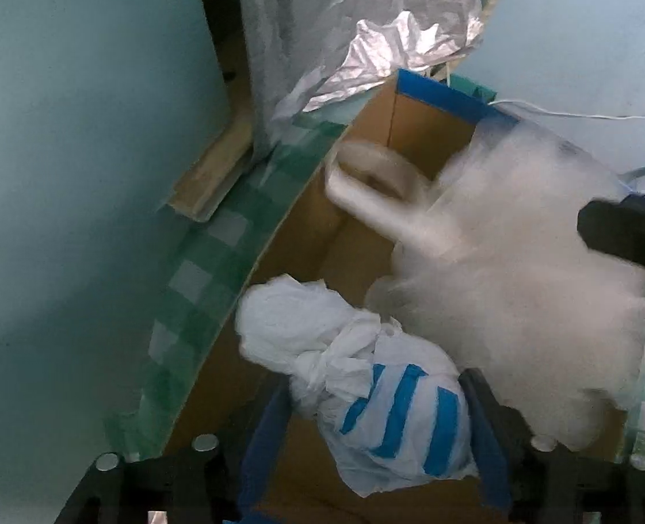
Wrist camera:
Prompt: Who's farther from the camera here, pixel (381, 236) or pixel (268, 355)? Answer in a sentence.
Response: It's pixel (381, 236).

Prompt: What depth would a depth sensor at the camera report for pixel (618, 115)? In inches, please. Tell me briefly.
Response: Somewhere near 33.6 inches.

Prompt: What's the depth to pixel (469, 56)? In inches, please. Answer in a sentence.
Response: I'd estimate 41.3 inches.

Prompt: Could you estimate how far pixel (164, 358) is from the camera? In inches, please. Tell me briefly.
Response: Around 10.5 inches.

